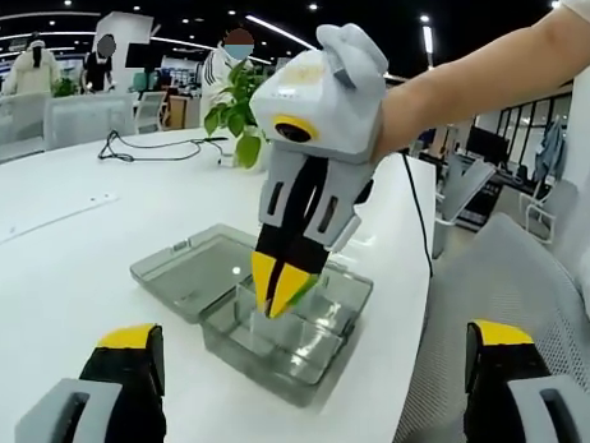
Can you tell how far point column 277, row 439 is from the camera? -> Around 15.7 cm.
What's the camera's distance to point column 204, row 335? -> Around 21.4 cm.
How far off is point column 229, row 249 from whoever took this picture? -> Around 34.8 cm.
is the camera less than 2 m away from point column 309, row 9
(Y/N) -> N.
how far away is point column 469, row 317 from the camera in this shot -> Around 25.4 cm.
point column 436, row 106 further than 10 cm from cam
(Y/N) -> Y.
